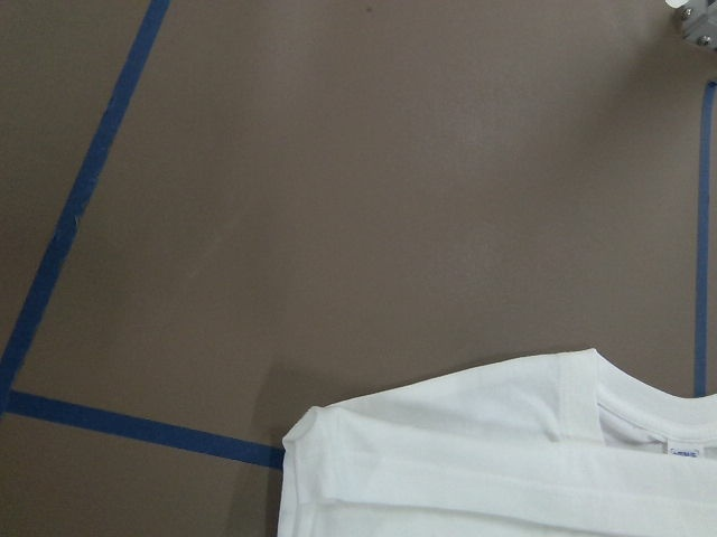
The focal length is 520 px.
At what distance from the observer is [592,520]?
11.77 inches

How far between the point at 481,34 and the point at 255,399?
28.8 cm

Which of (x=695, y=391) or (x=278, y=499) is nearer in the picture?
(x=278, y=499)

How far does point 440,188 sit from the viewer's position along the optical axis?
328 mm

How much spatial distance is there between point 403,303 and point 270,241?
84mm

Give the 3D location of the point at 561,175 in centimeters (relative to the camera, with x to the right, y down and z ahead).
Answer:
(13.9, -6.6, 35.6)

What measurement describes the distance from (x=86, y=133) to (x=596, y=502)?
35.3 centimetres

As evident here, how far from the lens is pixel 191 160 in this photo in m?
0.29

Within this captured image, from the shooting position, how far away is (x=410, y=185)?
32.3cm

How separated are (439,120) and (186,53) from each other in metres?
0.16

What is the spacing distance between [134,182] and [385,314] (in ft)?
0.51

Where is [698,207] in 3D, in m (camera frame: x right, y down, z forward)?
(0.251, -0.047, 0.384)

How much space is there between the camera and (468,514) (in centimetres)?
28.3

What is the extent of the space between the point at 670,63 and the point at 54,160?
1.450ft

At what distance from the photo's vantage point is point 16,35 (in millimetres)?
278

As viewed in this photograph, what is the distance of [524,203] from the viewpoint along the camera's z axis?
1.124 ft

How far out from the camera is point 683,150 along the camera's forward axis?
39.3 centimetres

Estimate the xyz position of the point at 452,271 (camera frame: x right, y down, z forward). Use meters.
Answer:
(0.056, 0.000, 0.317)

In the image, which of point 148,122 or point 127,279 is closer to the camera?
point 127,279

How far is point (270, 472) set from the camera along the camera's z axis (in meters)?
0.26

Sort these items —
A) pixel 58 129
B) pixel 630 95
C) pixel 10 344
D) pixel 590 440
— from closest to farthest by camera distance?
1. pixel 10 344
2. pixel 58 129
3. pixel 590 440
4. pixel 630 95

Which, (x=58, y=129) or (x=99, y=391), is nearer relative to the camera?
(x=99, y=391)

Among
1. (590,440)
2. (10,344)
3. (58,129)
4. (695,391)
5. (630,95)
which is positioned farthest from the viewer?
(630,95)
